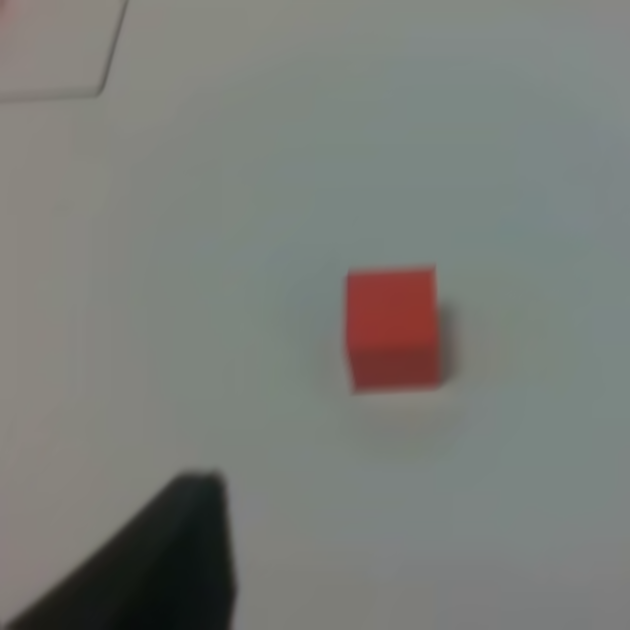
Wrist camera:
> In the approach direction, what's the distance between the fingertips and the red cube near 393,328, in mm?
198
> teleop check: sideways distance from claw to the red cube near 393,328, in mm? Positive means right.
-6
